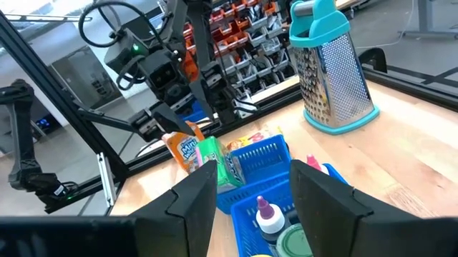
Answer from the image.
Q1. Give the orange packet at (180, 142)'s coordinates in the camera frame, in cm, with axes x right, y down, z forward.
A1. (-10.4, 2.7, 48.6)

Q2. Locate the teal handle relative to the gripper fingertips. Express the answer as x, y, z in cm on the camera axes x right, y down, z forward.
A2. (14.8, -19.2, 26.7)

